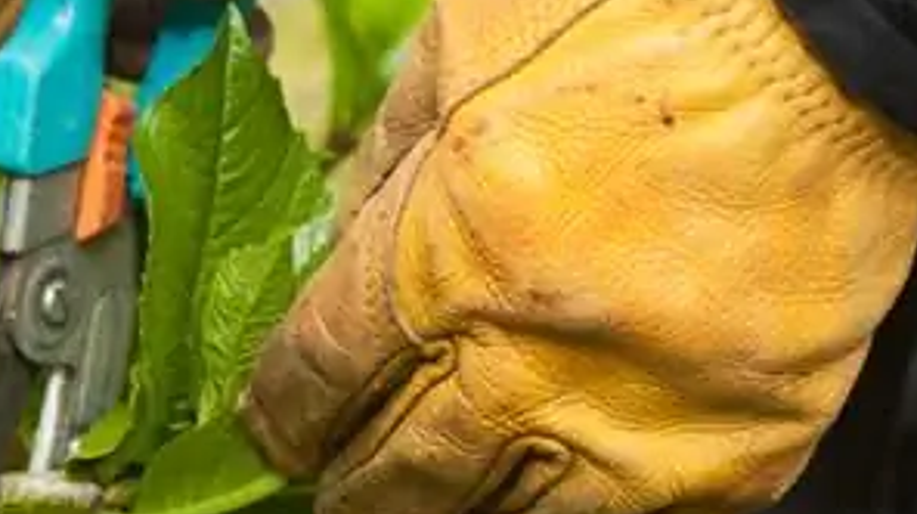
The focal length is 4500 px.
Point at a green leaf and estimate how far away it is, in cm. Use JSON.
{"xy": [209, 209], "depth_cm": 98.1}
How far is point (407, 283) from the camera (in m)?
0.90
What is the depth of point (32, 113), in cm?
96.4
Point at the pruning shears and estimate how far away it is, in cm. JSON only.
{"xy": [72, 196], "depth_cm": 98.1}
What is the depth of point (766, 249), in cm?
87.5
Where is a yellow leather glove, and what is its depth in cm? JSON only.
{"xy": [596, 249], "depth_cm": 87.4}
